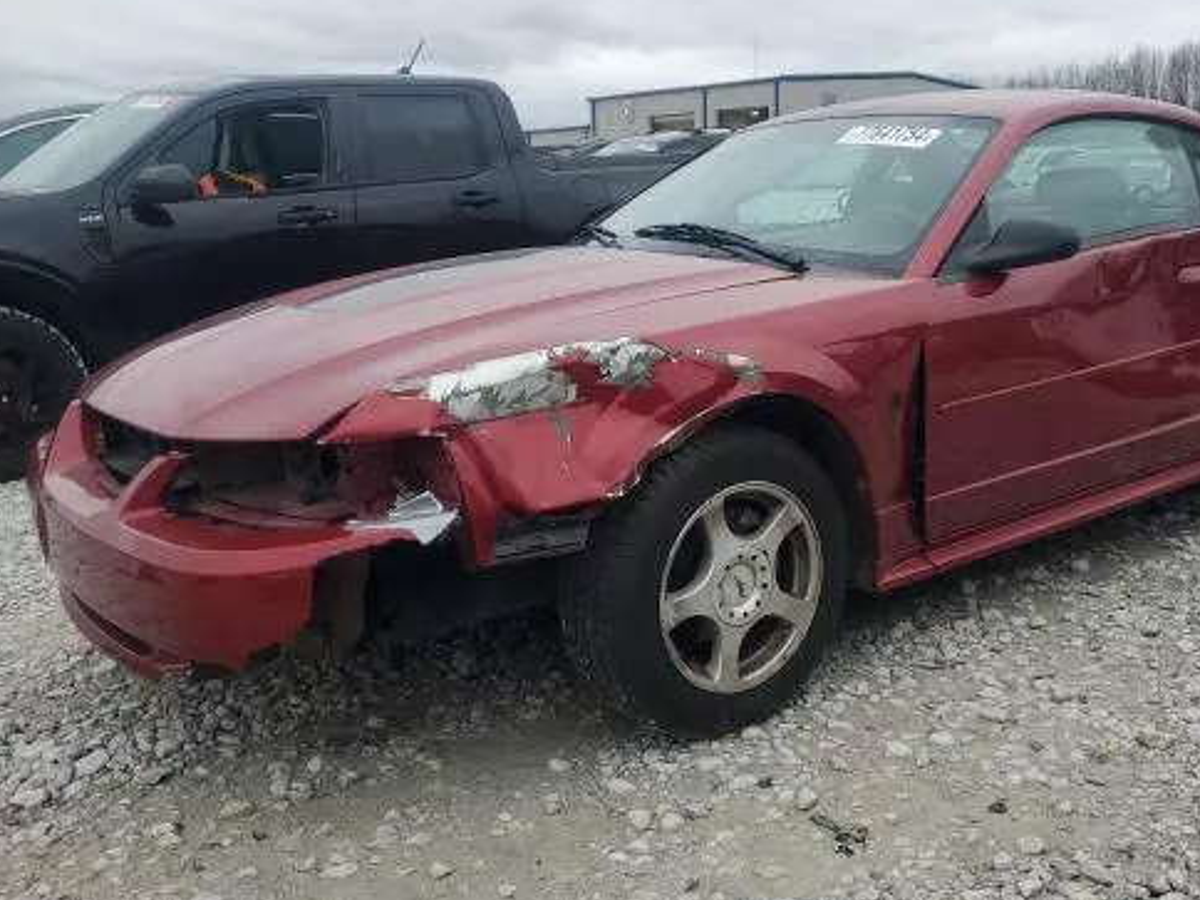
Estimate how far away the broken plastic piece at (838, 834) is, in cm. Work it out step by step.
Endpoints: (808, 819), (868, 839)
Actual size: about 13.3 cm
Size in pixels = sqrt((868 - 808)^2 + (839 - 819)^2) = 63 px
Focal length: about 1310 px
Distance from the camera = focal length * actual size / size in pixels = 1310 * 13.3 / 63 = 276.6 cm
